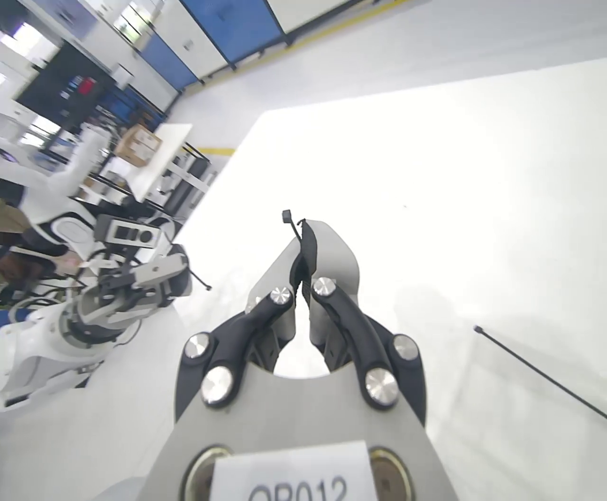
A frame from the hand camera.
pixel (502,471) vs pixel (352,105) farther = Pixel (352,105).
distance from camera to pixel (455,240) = 0.240 m.
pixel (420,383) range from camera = 0.062 m.
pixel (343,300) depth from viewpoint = 0.081 m.
